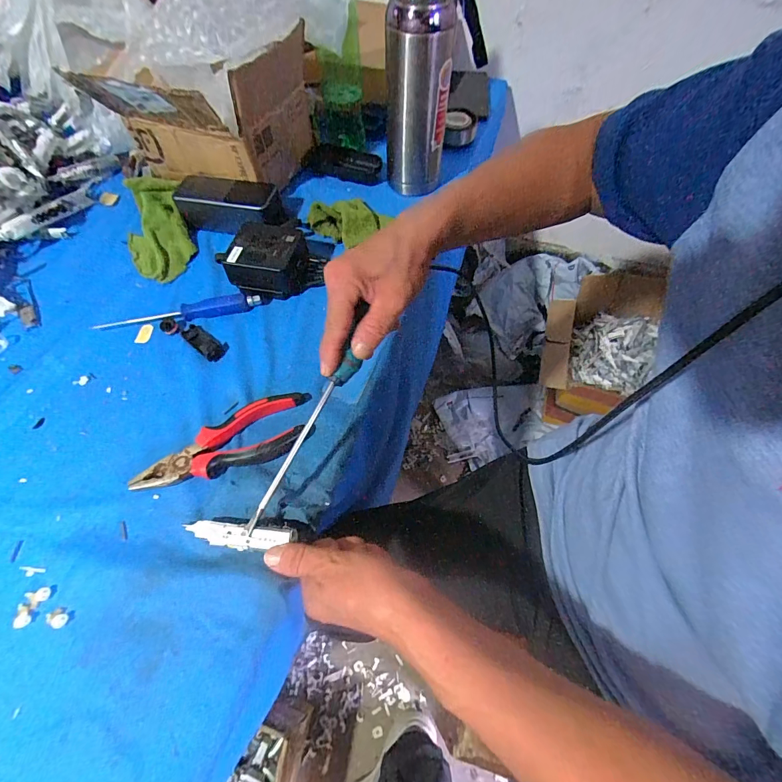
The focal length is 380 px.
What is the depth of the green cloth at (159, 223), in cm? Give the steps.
Edges: (139, 176), (172, 281)
Real size parallel to the image plane ~ 14.6 cm
Apparent size = sqrt((172 - 139)**2 + (281 - 176)**2) = 110 px
Distance from the camera = focal length * real size / apparent size = 380 * 14.6 / 110 = 50.4 cm
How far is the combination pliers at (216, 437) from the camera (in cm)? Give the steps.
Edges: (128, 489), (310, 398)
Real size parallel to the image plane ~ 19.3 cm
Apparent size = sqrt((310 - 128)**2 + (489 - 398)**2) = 203 px
Distance from the camera = focal length * real size / apparent size = 380 * 19.3 / 203 = 36.1 cm
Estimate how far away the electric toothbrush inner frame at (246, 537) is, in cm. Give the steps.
Edges: (185, 529), (297, 539)
Real size parallel to the image plane ~ 9.4 cm
Apparent size = sqrt((297 - 185)**2 + (539 - 529)**2) = 112 px
Distance from the camera = focal length * real size / apparent size = 380 * 9.4 / 112 = 31.9 cm
